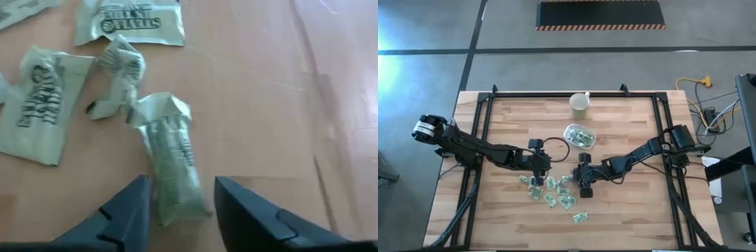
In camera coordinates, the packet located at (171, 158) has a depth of 10.8 cm.
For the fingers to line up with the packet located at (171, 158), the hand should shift 0.7 cm to the left.
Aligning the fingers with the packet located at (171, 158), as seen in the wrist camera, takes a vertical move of 1.2 cm up.
